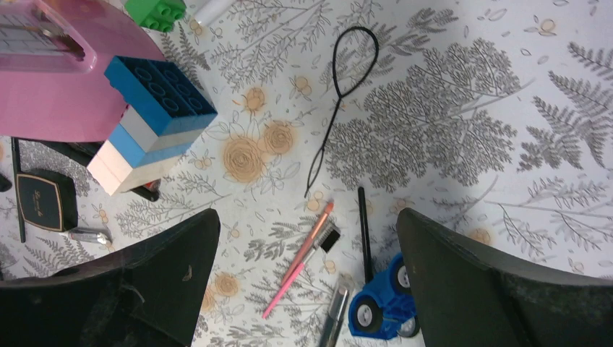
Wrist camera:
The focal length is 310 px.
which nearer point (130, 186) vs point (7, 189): Point (130, 186).
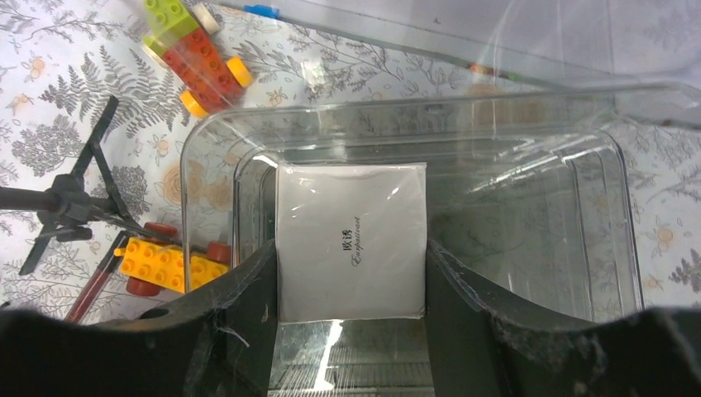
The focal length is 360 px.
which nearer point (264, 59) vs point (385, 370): Point (385, 370).
